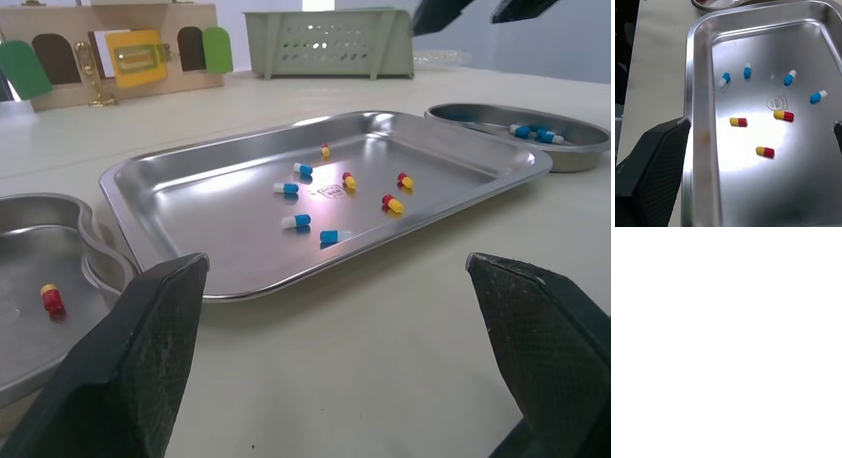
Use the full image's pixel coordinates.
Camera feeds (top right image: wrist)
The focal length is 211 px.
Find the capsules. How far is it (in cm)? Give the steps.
Position in the image: (784, 115)
Edge pixels: (773, 113), (793, 118)
Span in the image = sqrt((793 - 773)^2 + (118 - 113)^2) = 21 px
Physical span ≈ 2.2 cm
Distance = focal length * physical span / span in the image = 211 * 2.2 / 21 = 22.1 cm
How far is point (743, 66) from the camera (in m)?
0.281
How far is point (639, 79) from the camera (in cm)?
29.1
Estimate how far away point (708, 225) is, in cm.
17.5
